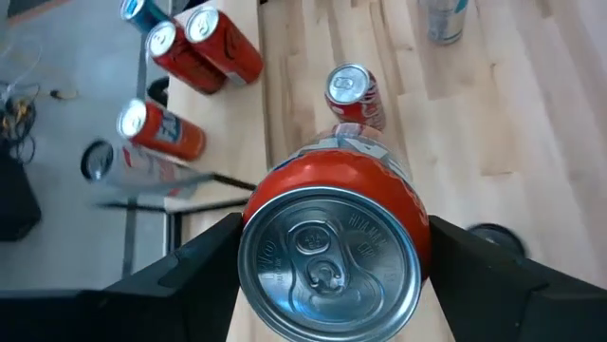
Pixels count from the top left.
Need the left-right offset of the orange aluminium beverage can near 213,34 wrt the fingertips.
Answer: left 133 mm
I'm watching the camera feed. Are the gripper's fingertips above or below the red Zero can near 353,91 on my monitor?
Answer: below
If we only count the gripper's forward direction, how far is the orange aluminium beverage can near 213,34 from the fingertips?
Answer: 343 mm
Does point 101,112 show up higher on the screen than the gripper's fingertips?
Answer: yes
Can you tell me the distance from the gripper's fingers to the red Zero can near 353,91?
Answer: 281 mm
